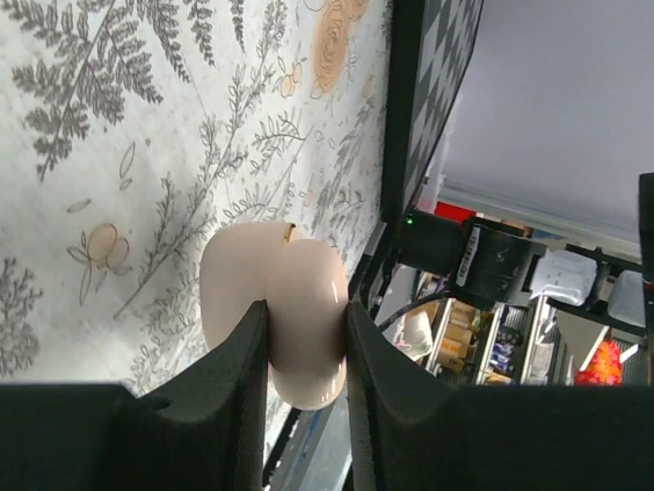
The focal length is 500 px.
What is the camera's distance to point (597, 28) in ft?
1.956

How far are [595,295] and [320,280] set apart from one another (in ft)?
1.514

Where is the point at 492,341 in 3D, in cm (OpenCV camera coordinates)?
(133.4, 77.8, 404.8)

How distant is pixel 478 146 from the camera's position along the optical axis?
807 mm

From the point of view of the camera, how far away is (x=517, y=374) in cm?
387.0

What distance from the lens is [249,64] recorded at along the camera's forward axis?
169mm

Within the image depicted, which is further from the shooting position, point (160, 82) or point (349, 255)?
point (349, 255)

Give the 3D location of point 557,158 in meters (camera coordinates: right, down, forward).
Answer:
(0.354, -0.134, 0.769)

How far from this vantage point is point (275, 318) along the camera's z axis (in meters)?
0.135

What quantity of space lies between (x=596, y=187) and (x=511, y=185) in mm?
126

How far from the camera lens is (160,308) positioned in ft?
0.528

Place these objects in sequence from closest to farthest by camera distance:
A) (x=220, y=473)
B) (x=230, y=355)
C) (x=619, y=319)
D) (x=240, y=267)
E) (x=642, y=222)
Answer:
(x=220, y=473)
(x=230, y=355)
(x=240, y=267)
(x=642, y=222)
(x=619, y=319)

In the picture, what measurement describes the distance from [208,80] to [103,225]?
0.054 meters

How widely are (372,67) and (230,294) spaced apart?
205mm

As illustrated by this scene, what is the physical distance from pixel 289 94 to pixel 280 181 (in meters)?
0.039

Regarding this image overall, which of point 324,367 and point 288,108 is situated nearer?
point 324,367

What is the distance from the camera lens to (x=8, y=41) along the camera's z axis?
3.44 inches

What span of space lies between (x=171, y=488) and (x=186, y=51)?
0.117m

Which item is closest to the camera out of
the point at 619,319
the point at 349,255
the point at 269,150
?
the point at 269,150

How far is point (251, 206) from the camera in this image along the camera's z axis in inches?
7.95

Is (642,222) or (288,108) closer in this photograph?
(288,108)

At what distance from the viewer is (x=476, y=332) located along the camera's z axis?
4.143 meters

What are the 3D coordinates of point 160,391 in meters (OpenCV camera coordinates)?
(-0.028, 0.024, 0.082)
